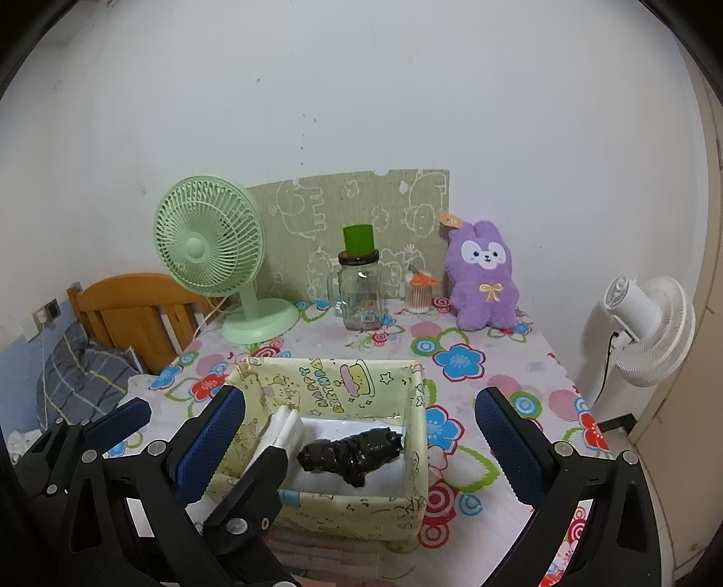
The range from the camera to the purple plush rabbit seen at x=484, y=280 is 18.3 inches.
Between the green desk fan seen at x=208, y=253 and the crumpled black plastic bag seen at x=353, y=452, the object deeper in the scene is the green desk fan.
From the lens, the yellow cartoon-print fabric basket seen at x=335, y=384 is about 11.4 inches away.
